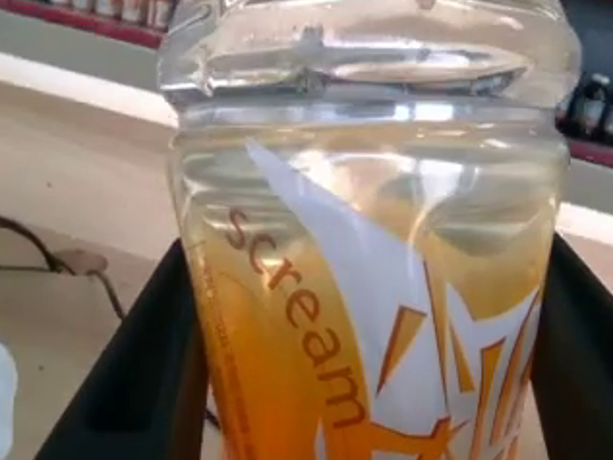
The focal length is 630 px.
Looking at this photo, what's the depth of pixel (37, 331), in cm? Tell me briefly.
43.1 cm from the camera.
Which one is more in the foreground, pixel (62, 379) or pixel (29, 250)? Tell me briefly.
It's pixel (62, 379).
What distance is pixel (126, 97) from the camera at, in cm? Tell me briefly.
40.1 cm.
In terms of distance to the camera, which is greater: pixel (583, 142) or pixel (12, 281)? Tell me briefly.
That's pixel (583, 142).
